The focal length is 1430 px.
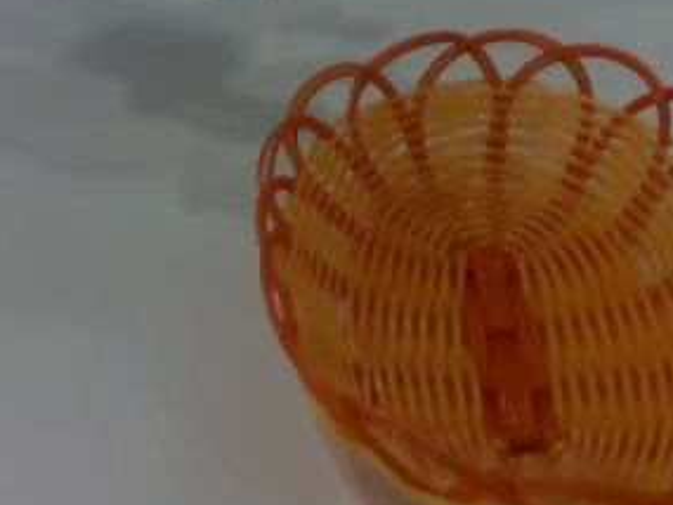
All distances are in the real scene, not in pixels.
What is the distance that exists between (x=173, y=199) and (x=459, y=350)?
0.113 m

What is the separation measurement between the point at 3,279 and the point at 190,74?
0.401 ft

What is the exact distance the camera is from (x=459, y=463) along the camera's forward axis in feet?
0.937

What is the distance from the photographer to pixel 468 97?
407 millimetres

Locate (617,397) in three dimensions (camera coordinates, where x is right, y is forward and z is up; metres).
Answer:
(0.067, 0.351, -0.035)

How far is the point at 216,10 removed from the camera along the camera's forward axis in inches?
20.98

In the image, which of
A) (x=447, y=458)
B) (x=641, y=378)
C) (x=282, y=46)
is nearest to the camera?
(x=447, y=458)

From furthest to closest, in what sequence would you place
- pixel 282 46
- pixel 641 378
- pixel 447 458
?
pixel 282 46 → pixel 641 378 → pixel 447 458

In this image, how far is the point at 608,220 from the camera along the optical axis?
0.393 m

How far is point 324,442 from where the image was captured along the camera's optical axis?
350 millimetres

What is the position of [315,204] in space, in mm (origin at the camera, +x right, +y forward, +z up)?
(-6, 380, 13)

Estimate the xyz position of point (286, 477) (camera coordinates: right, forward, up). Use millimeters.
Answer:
(-12, 341, -53)

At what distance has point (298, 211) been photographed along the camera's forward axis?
37.4cm

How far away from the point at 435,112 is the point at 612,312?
7.8cm

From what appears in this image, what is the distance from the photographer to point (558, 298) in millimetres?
379

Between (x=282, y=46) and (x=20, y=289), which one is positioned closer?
(x=20, y=289)

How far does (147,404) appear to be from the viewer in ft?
1.192

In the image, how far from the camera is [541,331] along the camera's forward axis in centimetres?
37.2

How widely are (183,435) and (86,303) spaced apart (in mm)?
61

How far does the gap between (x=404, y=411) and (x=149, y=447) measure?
6.3cm

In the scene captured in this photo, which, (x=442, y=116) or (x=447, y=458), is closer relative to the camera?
(x=447, y=458)

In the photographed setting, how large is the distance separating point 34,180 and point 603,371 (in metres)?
0.191

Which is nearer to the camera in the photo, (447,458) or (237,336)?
(447,458)
